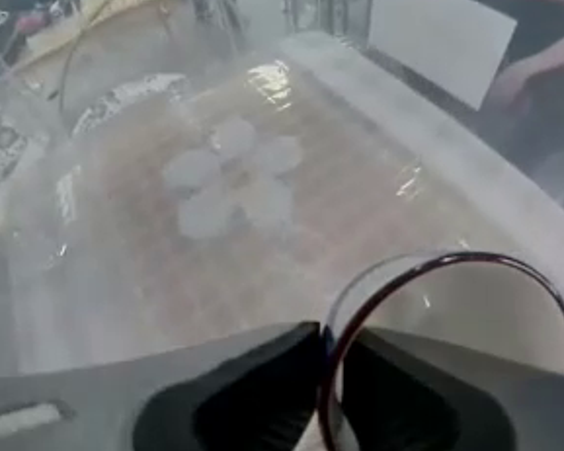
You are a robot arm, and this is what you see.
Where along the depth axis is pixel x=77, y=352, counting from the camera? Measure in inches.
about 11.6 inches
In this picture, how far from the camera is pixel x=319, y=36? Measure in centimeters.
about 48.8 centimeters
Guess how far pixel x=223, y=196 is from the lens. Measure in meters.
about 0.355 meters
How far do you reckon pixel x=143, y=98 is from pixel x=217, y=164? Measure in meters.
about 0.225 meters
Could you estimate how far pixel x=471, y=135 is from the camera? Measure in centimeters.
about 34.1 centimeters
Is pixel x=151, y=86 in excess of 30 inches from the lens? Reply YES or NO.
NO
